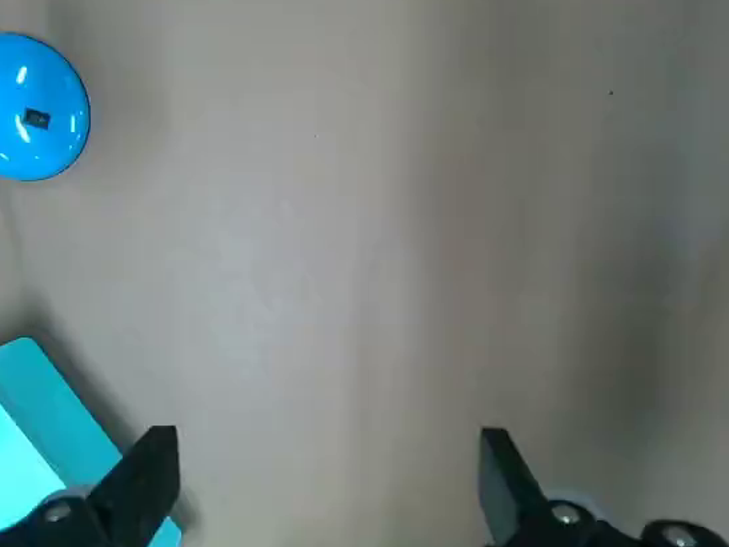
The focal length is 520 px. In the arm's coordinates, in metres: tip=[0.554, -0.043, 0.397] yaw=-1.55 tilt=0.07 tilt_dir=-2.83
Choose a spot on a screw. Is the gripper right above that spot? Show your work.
Screw: at (675, 534)
Where the gripper would land: (350, 243)
Gap right in the picture ≈ 0.063 m
Gap up in the picture ≈ 0.017 m, after correcting for the viewing angle (in raw pixels, the point is below the landing spot)
Picture right, in the arm's axes = (cos(yaw), sin(yaw)) = (cos(-1.55), sin(-1.55)) = (0.021, -1.000)
Picture up, in the arm's axes = (-sin(yaw), cos(yaw)) = (1.000, 0.021)
Move = gap right × picture right + gap up × picture up = 0.063 × (0.021, -1.000) + 0.017 × (1.000, 0.021) = (0.018, -0.063) m
Target = tip + move = (0.554, -0.043) + (0.018, -0.063) = (0.572, -0.106) m
Distance to move = √(0.018² + (-0.063)²) = 0.066 m
Lined up (within 0.02 m)? 0.066 ≥ 0.02, so no
